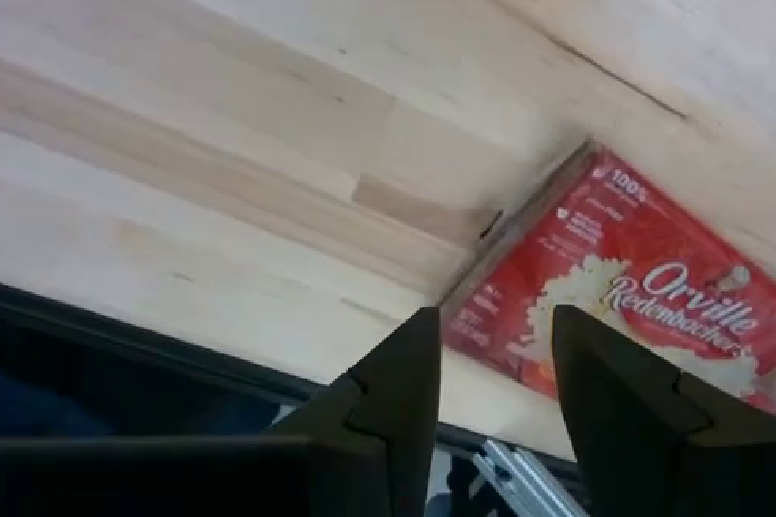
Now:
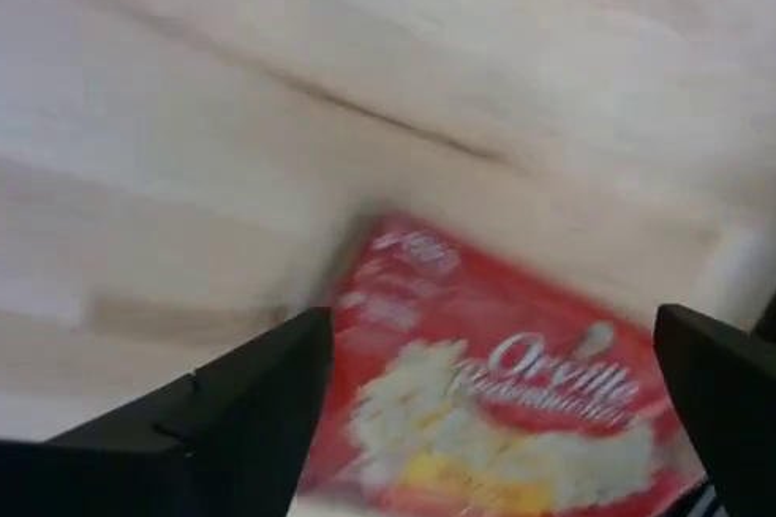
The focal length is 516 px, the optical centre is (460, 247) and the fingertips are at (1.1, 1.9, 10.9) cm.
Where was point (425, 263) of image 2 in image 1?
[623, 195]
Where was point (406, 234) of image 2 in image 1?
[614, 169]
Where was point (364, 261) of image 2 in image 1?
[580, 185]
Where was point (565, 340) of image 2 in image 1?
[707, 275]
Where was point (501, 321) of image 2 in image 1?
[663, 251]
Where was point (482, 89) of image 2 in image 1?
[696, 61]
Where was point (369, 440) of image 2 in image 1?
[535, 326]
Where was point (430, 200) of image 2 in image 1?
[629, 143]
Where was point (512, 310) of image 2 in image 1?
[674, 243]
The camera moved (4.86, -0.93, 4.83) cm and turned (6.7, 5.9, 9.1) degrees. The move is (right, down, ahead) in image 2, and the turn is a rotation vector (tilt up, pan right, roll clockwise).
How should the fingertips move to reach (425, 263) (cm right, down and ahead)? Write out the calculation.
Same point in image 1: (623, 195)
Lens distortion: small
With the camera's turn undone = (623, 195) rotated by (-6.7, -5.9, -9.1) degrees = (560, 236)
Parallax in x = 560 - 425 = 135 px
Pixels from centre = 560 - 460 = 100 px
Depth = (focal length * move right - pixels from centre * move ahead) / parallax = (516 * 4.86 - 100 * 4.83) / 135 = (2507.76 - 483) / 135 = 2024.76 / 135 = 15.0 cm
Right of the camera = (x - centre x) * depth / focal length = (425 - 460) * 15.0 / 516 = -1.0 cm
Down from the camera = (y - centre y) * depth / focal length = (263 - 247) * 15.0 / 516 = 0.5 cm
From the fingertips = (right, down, depth) - fingertips = (-1.0, 0.5, 15.0) - (1.1, 1.9, 10.9) = (-2.1, -1.4, 4.1) cm
Between the fingers? no
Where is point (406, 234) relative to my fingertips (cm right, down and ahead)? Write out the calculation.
Same point in image 1: (614, 169)
Lens distortion: small
With the camera's turn undone = (614, 169) rotated by (-6.7, -5.9, -9.1) degrees = (547, 213)
Parallax in x = 547 - 406 = 141 px
Pixels from centre = 547 - 460 = 87 px
Depth = (focal length * move right - pixels from centre * move ahead) / parallax = (516 * 4.86 - 87 * 4.83) / 141 = (2507.76 - 420.21) / 141 = 2087.55 / 141 = 14.8 cm
Right of the camera = (x - centre x) * depth / focal length = (406 - 460) * 14.8 / 516 = -1.5 cm
Down from the camera = (y - centre y) * depth / focal length = (234 - 247) * 14.8 / 516 = -0.4 cm
From the fingertips = (right, down, depth) - fingertips = (-1.5, -0.4, 14.8) - (1.1, 1.9, 10.9) = (-2.6, -2.3, 3.9) cm
Between the fingers? no
